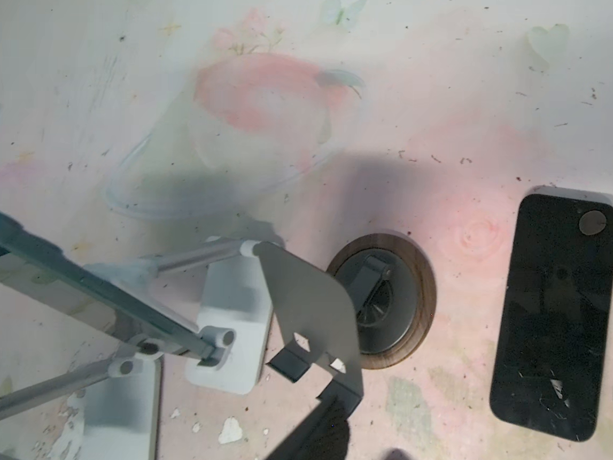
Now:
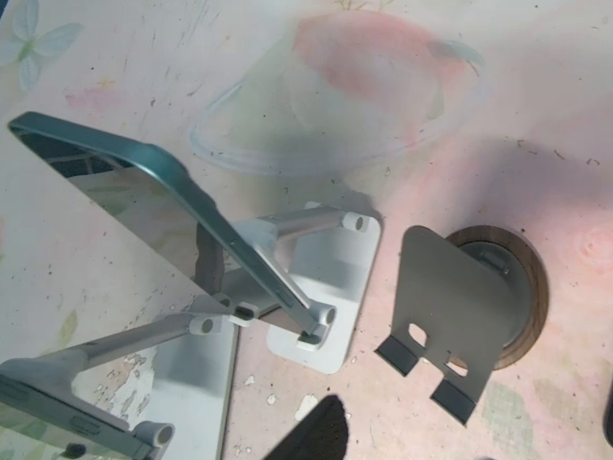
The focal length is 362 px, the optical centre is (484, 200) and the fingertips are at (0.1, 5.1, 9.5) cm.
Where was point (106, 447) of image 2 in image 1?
out of view
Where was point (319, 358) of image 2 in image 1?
[231, 381]
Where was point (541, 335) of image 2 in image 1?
[431, 327]
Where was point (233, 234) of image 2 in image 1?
[82, 272]
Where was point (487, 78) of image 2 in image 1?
[368, 99]
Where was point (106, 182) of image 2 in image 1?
out of view
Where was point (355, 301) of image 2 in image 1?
[262, 322]
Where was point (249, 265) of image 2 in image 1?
[112, 299]
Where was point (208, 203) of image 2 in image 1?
[45, 248]
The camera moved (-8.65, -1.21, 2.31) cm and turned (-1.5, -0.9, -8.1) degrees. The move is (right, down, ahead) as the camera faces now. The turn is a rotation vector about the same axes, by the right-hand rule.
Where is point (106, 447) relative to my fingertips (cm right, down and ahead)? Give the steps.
Same point in image 1: out of view, so can't triangulate
Depth by eye ~ 20.1 cm
Right of the camera ~ -21.2 cm
Down from the camera ~ 12.8 cm
Offset = (right, down, depth) - fingertips = (-21.2, 12.8, 20.1) - (0.1, 5.1, 9.5) = (-21.3, 7.7, 10.6) cm
Between the fingers? no
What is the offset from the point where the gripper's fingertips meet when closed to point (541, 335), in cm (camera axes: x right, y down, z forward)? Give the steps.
Same point in image 1: (431, 327)
Lens distortion: small
Without the rotation = (431, 327) rotated by (1.5, 0.9, 8.1) degrees = (421, 308)
Parallax in x = 421 - 541 = -120 px
Pixels from centre = 421 - 484 = -63 px
Depth = (focal length * move right - pixels from centre * move ahead) / parallax = (362 * (-8.65) - (-63) * 2.31) / (-120) = (-3131.3 - (-145.53)) / (-120) = -2985.77 / (-120) = 24.9 cm
Right of the camera ~ 3.9 cm
Down from the camera ~ 8.6 cm
Offset = (right, down, depth) - fingertips = (3.9, 8.6, 24.9) - (0.1, 5.1, 9.5) = (3.8, 3.5, 15.4) cm
Between the fingers? no
